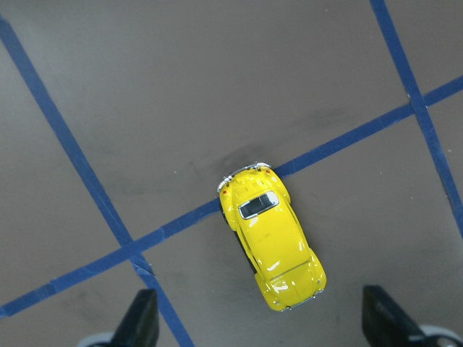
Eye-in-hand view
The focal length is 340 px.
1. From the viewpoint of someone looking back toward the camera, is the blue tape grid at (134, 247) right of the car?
Yes
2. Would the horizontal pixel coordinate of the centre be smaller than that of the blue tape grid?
No
